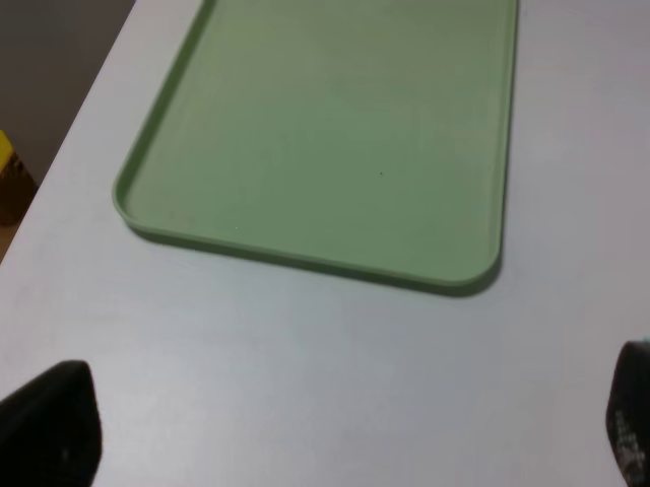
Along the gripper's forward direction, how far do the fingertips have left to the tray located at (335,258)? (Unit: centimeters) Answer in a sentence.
Ignoring sideways offset, the tray is ahead of the fingertips along the approach axis by 25 centimetres.
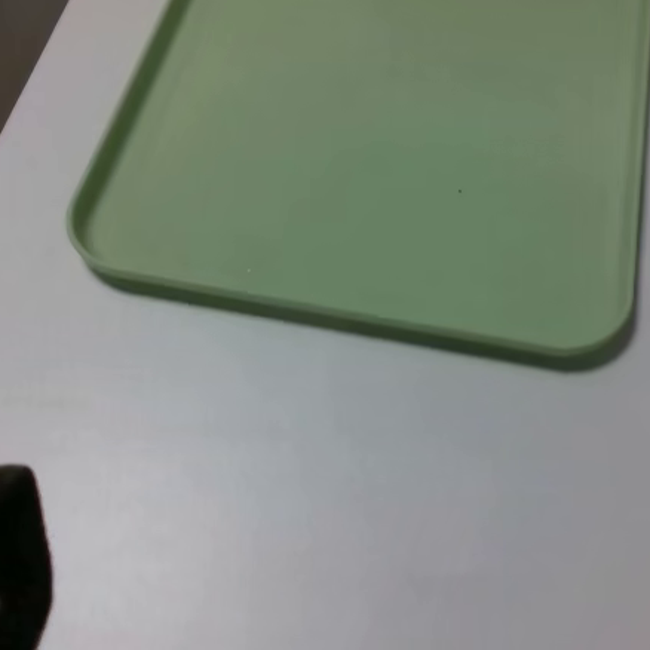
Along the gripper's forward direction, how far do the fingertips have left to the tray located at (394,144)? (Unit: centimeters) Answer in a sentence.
Ignoring sideways offset, the tray is ahead of the fingertips along the approach axis by 33 centimetres.
